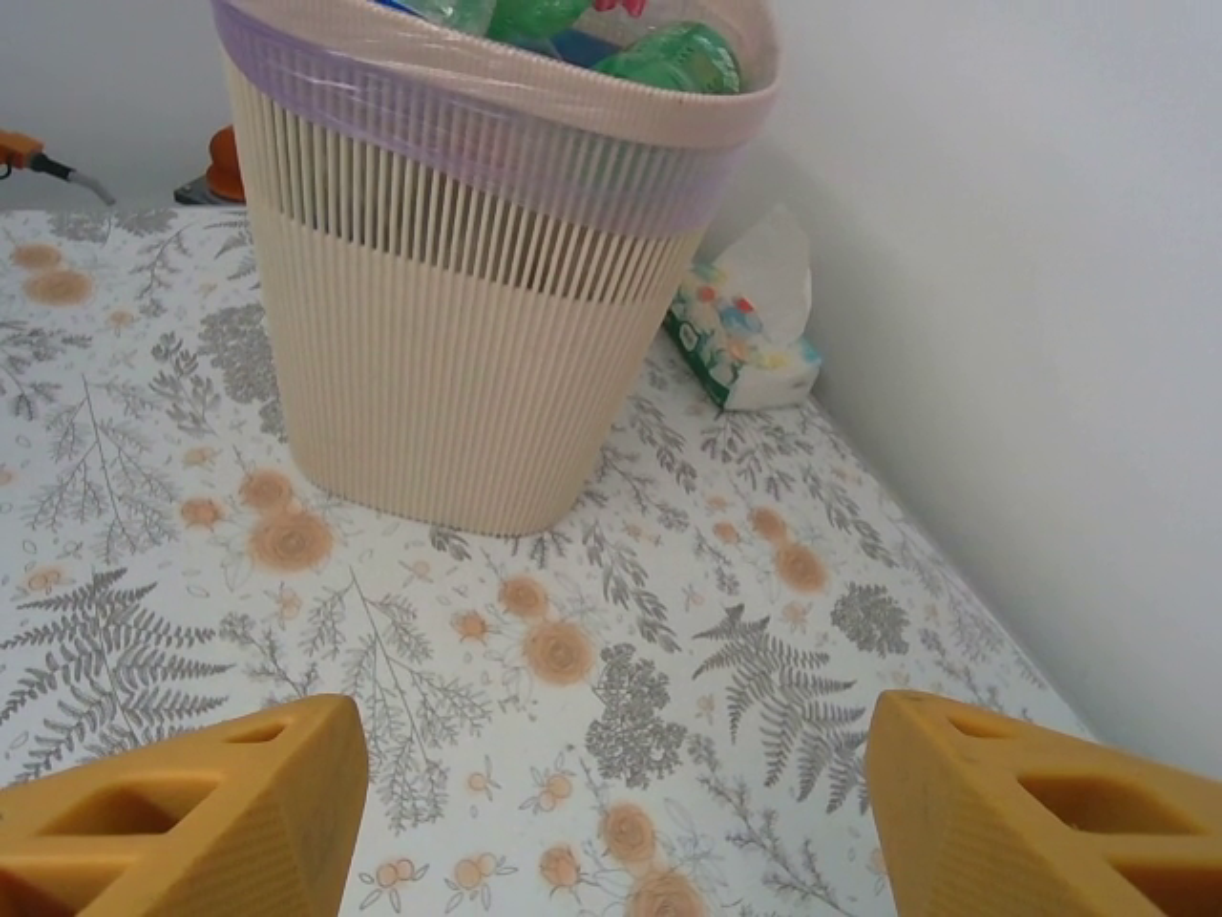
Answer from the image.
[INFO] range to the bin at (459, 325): 357mm.
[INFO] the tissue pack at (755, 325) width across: 117mm.
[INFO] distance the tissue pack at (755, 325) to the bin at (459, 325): 346mm.
